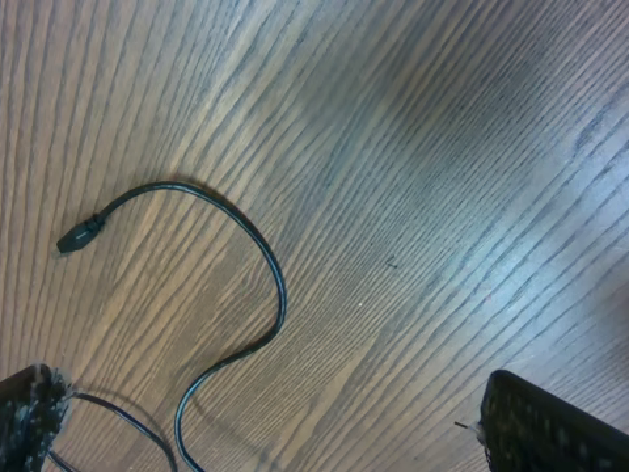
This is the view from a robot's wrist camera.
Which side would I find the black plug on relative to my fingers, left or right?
left

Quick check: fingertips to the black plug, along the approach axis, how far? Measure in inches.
7.1

